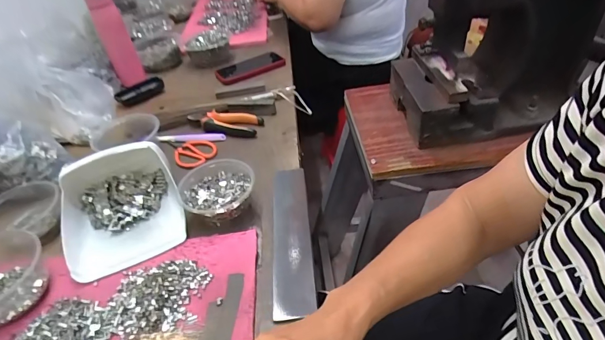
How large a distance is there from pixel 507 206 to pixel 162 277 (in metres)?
0.387

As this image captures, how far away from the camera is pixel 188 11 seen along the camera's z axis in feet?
4.553

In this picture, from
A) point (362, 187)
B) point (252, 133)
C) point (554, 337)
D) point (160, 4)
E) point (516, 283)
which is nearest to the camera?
point (554, 337)

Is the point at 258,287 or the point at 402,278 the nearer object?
the point at 402,278

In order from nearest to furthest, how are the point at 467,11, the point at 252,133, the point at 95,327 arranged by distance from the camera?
the point at 95,327 → the point at 467,11 → the point at 252,133

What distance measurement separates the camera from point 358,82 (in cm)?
126.4

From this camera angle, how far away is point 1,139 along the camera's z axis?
1.880 ft

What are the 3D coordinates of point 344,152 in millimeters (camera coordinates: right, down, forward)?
(106, -44, 915)

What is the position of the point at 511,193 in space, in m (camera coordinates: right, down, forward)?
(0.203, 0.023, 0.351)

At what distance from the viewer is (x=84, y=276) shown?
1.471ft

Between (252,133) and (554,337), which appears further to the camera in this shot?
(252,133)

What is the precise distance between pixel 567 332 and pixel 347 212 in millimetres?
839

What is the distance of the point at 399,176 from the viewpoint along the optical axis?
0.622 metres

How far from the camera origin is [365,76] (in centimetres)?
125.0

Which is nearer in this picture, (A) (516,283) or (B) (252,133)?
(A) (516,283)

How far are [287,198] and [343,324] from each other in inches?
9.64

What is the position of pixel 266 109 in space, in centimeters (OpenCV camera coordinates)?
(-7.2, -12.0, 72.2)

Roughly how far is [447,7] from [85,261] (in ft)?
2.061

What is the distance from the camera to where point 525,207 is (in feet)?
1.156

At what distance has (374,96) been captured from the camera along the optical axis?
81.1cm

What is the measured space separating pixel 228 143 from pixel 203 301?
327mm

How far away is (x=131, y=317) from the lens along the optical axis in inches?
15.76

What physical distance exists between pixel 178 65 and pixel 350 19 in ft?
1.736
